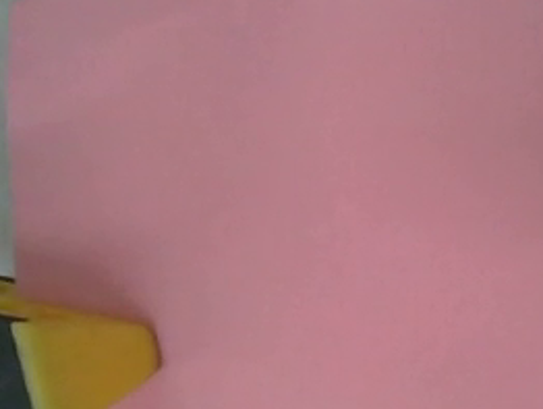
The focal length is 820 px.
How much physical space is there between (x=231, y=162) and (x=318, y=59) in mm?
39

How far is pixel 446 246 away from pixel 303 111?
6.2cm

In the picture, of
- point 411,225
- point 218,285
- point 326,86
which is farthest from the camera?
point 218,285

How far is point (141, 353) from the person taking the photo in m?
0.24

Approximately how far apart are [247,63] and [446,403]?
113mm

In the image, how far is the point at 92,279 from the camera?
0.26 metres

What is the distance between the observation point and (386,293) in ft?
0.66

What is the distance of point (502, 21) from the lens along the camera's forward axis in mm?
176

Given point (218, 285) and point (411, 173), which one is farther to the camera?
point (218, 285)

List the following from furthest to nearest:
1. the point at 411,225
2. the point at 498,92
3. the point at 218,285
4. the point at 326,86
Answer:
the point at 218,285 → the point at 326,86 → the point at 411,225 → the point at 498,92

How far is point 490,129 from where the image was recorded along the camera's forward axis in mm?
178

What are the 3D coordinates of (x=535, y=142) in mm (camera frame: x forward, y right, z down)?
(168, 56, -13)

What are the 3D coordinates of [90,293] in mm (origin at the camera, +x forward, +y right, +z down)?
(257, -54, 28)

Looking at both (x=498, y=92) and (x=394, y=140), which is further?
(x=394, y=140)

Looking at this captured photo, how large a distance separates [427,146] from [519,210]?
0.03 metres

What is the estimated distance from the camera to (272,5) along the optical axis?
23.7 cm

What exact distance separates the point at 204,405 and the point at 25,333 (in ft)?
0.20

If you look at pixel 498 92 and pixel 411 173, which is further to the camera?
pixel 411 173

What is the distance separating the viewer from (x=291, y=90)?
0.23 meters

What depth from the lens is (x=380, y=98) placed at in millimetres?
205

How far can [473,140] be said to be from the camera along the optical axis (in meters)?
0.18

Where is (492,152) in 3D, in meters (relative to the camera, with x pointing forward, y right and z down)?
(0.177, 0.049, -0.012)
